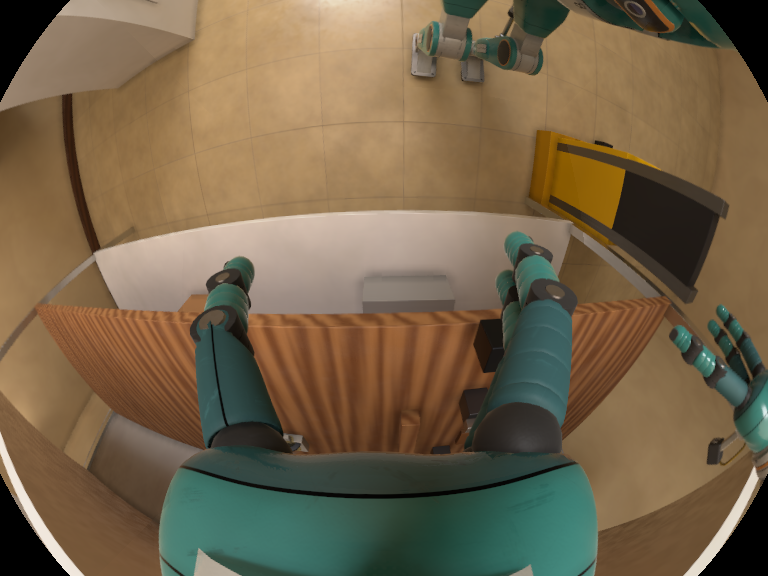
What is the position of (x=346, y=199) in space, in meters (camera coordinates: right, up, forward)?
(-0.164, 0.387, 1.071)

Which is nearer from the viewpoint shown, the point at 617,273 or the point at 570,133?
the point at 570,133

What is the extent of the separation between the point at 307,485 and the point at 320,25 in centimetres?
125.6

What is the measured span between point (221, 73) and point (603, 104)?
1.84 metres

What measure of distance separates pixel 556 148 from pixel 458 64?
1.759 feet

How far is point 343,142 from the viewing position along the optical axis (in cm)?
92.9

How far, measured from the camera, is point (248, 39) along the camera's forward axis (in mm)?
611

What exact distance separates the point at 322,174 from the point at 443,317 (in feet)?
2.97

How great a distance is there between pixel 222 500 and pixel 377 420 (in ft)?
1.73

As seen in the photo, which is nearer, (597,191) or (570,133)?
(597,191)

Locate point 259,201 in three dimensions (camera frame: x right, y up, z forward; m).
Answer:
(-0.579, 0.402, 1.053)

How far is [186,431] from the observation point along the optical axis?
2.138 ft

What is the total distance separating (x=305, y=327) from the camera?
33.8 cm

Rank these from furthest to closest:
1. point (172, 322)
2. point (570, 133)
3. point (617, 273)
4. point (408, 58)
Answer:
1. point (617, 273)
2. point (570, 133)
3. point (408, 58)
4. point (172, 322)

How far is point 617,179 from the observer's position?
520 mm

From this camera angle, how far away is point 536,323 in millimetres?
59

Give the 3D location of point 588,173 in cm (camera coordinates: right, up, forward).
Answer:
(73.6, 41.2, 65.3)

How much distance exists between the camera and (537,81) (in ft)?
2.39

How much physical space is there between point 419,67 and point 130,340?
4.122 ft

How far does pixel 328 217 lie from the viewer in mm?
747

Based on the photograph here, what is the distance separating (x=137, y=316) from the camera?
0.34 meters

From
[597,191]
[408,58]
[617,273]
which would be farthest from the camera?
[617,273]

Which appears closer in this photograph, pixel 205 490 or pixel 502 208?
pixel 205 490
